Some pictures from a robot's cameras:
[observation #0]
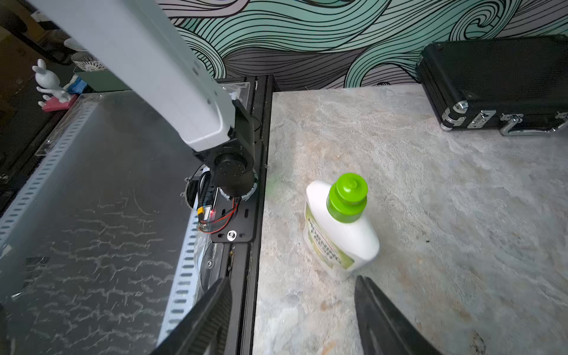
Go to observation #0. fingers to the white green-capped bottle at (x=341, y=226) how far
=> 8.3 cm
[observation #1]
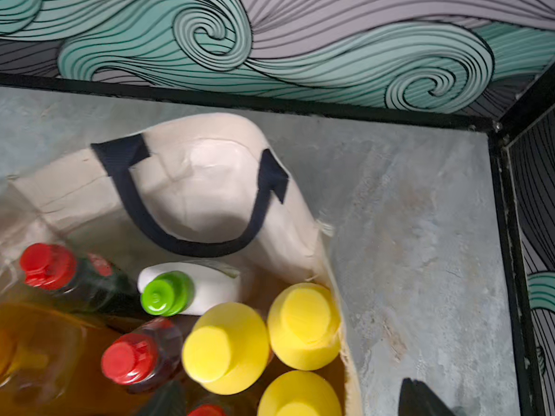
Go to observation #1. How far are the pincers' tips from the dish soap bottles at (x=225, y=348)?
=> 8.4 cm
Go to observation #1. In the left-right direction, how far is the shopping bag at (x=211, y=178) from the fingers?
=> left 7.6 cm
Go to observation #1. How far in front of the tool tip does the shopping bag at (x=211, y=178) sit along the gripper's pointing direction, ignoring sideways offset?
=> 23.6 cm
